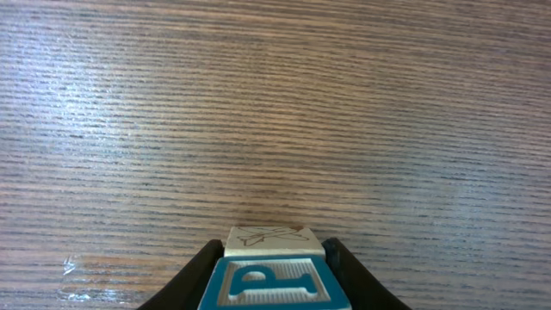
The TCP must translate sideways to align with the blue-faced cube at [256, 282], by 4 mm left.
